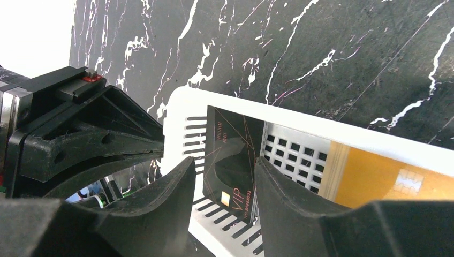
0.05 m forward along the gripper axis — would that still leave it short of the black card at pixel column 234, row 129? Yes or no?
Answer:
No
